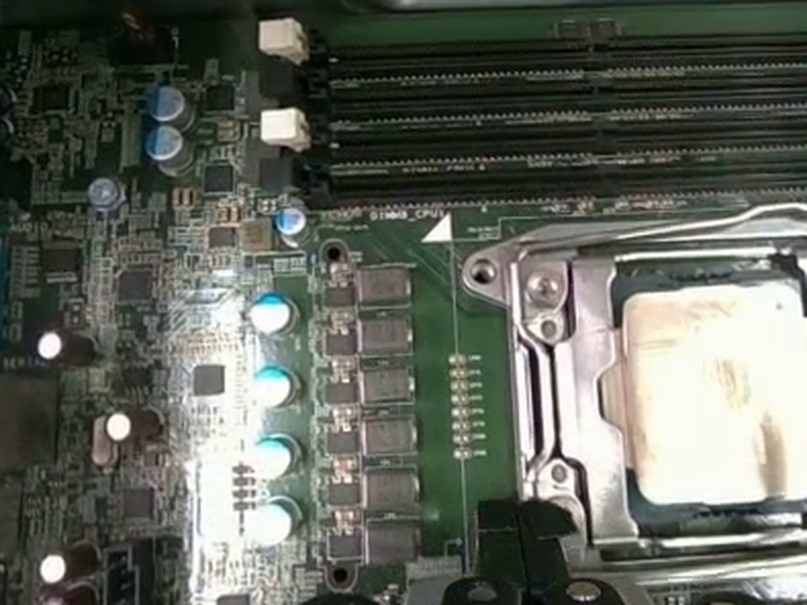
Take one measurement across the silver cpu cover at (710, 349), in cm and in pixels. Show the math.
True span ~ 7.3 cm
Edge pixels: (699, 224), (732, 578)
Apparent span = sqrt((732 - 699)**2 + (578 - 224)**2) = 356 px
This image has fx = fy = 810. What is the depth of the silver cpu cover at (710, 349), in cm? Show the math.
Depth = focal length * true span / apparent span = 810 * 7.3 / 356 = 16.6 cm
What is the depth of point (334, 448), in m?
0.167
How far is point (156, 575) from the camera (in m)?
0.162
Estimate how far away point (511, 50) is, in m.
0.186
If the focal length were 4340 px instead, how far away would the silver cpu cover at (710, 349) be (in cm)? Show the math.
Depth = focal length * true span / apparent span = 4340 * 7.3 / 356 = 89.0 cm
